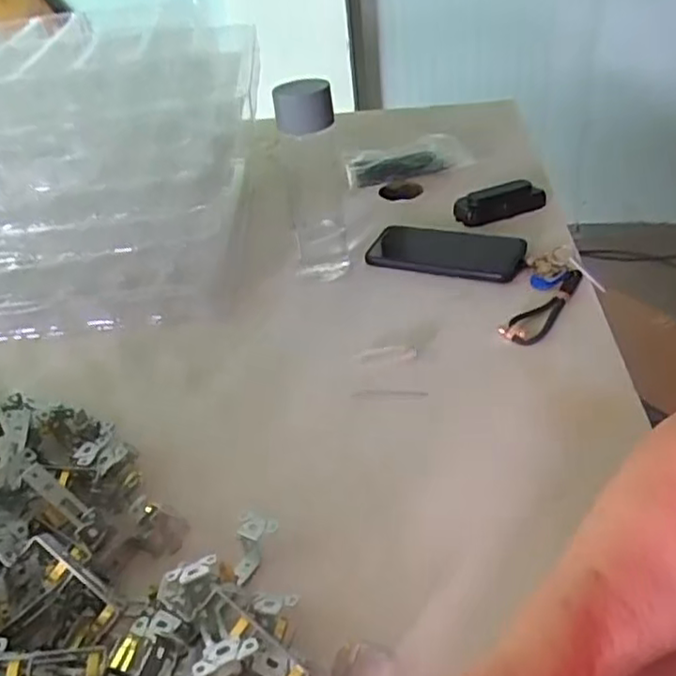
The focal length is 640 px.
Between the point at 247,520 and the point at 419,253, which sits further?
the point at 419,253

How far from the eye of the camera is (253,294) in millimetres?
703

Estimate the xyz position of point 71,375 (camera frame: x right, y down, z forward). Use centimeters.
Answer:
(-25.3, 3.5, 61.3)

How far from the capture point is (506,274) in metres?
0.688

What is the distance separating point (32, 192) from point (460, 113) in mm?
764

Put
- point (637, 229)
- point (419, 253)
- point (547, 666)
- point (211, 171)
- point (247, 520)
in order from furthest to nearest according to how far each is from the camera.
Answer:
point (637, 229) → point (419, 253) → point (211, 171) → point (247, 520) → point (547, 666)

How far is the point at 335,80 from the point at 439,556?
1.706 m

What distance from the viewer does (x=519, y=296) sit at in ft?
2.146

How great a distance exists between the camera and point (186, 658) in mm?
359

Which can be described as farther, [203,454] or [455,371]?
[455,371]

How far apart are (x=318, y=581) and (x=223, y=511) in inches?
3.76

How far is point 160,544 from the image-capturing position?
1.447 ft

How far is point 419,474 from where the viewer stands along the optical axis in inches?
19.30

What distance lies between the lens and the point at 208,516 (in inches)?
18.69

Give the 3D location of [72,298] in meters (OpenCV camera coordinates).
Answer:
(-0.274, -0.041, 0.667)

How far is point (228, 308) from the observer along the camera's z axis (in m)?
0.686

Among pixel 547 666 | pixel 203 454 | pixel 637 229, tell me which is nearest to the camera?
pixel 547 666

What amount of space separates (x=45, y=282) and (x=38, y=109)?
0.580 ft

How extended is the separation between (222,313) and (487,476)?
334mm

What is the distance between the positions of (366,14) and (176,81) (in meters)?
0.996

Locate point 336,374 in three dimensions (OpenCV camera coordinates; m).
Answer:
(-0.001, 0.033, 0.591)

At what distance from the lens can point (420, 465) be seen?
1.631 feet

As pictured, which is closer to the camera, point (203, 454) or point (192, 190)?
point (203, 454)
